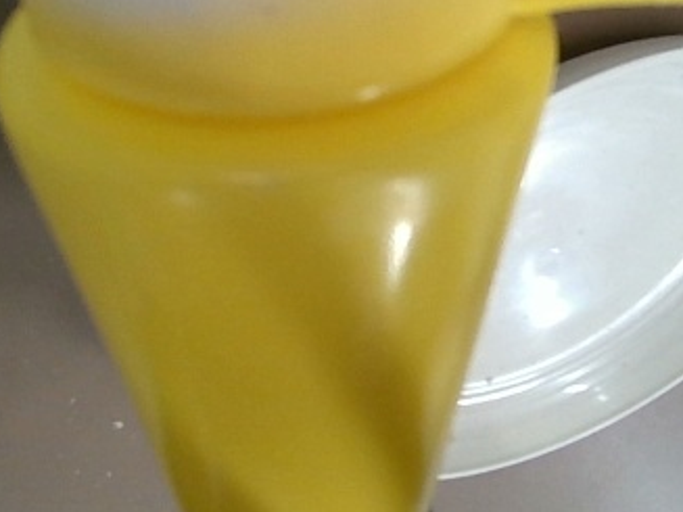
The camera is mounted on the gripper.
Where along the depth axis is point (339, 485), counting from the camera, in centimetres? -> Approximately 10.3 centimetres.
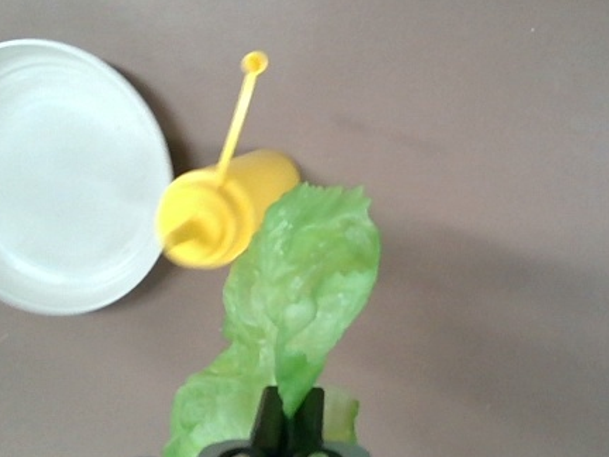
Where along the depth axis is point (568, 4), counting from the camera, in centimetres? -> Approximately 33.5 centimetres.
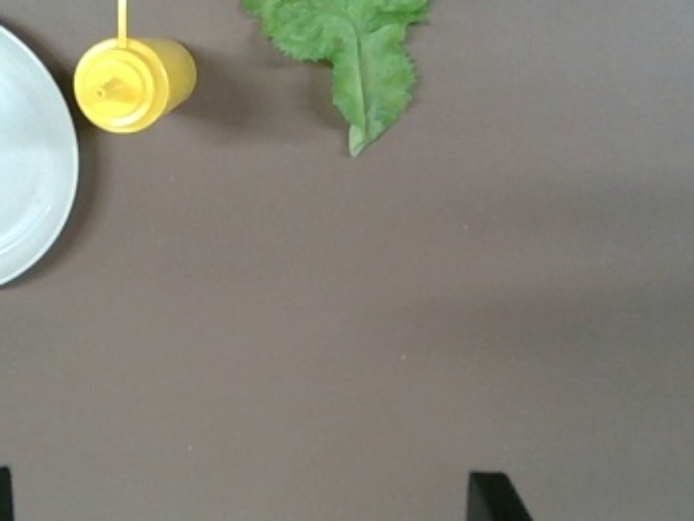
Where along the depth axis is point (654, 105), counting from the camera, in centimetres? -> Approximately 53.7 centimetres.
